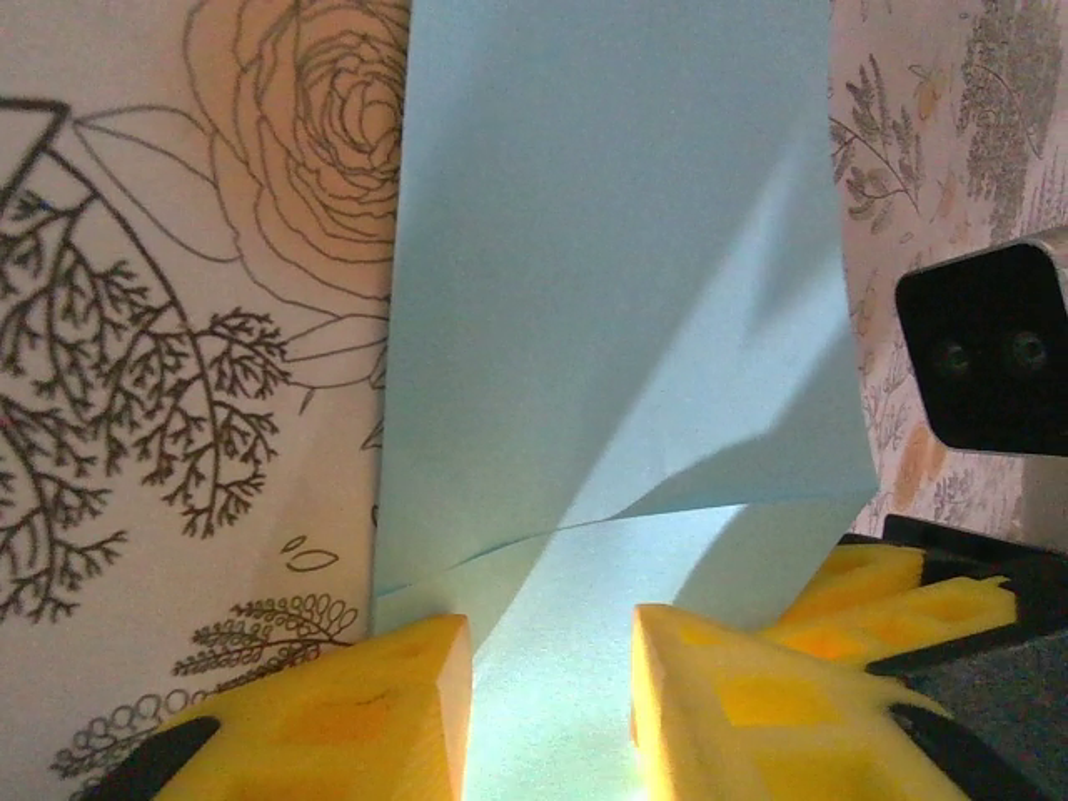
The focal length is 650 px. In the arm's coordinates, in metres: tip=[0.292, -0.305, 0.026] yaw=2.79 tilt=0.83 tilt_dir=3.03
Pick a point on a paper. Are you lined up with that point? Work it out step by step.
Paper: pixel (601, 251)
Where the gripper would land if lowered vertically: (514, 617)
Error right in the picture ≈ 0.015 m
Error up in the picture ≈ 0.054 m
Picture right, in the arm's axes = (cos(yaw), sin(yaw)) = (cos(2.79), sin(2.79)) = (-0.939, 0.344)
Picture up, in the arm's axes = (-sin(yaw), cos(yaw)) = (-0.344, -0.939)
Move = error right · picture right + error up · picture up = 0.015 · (-0.939, 0.344) + 0.054 · (-0.344, -0.939) = (-0.033, -0.046) m
New position = tip + move = (0.292, -0.305) + (-0.033, -0.046) = (0.259, -0.351) m
Distance to move = √((-0.033)² + (-0.046)²) = 0.057 m
Lined up (within 0.02 m)? 0.057 ≥ 0.02, so no
